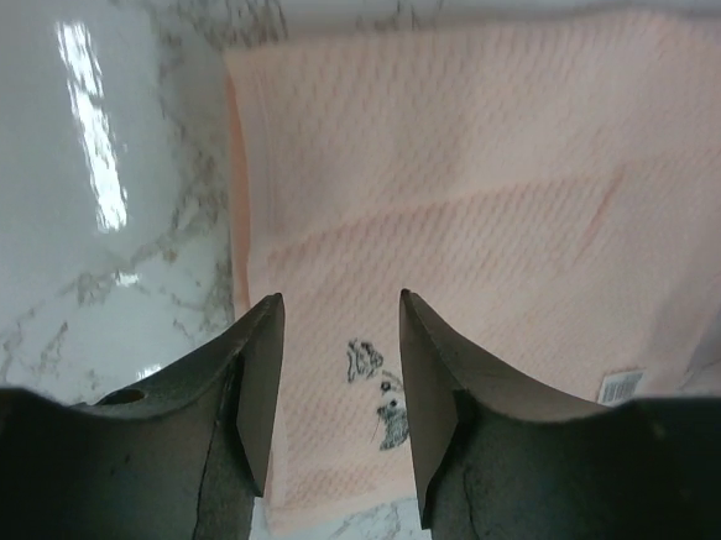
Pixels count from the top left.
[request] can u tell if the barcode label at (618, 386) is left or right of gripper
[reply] right
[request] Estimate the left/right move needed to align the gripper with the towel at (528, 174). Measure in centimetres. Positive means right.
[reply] +7.8
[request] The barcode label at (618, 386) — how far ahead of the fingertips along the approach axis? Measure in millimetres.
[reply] 40
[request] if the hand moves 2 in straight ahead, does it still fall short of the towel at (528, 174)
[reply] yes
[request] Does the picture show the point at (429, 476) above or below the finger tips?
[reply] below
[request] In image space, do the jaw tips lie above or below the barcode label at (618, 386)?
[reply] above
